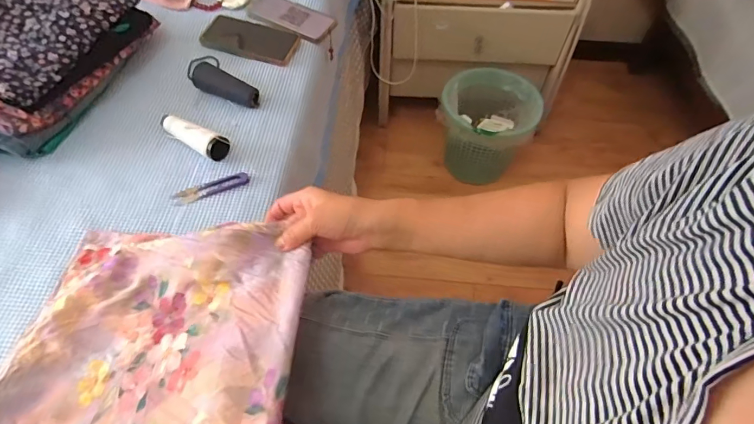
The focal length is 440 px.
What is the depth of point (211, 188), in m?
0.591
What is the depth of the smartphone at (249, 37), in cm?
76.5
